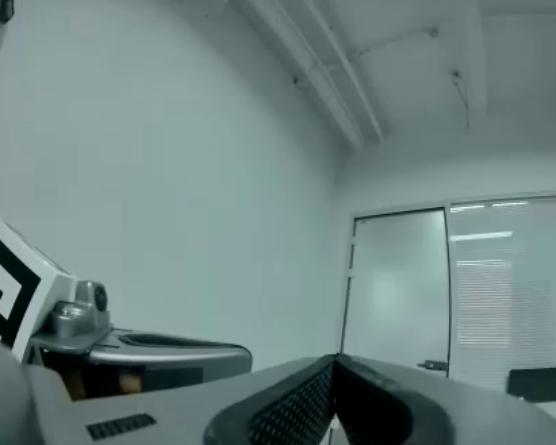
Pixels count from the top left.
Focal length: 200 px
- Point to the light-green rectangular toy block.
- Light-green rectangular toy block not found
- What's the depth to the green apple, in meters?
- No green apple visible
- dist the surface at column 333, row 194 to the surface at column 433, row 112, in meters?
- 1.58 m
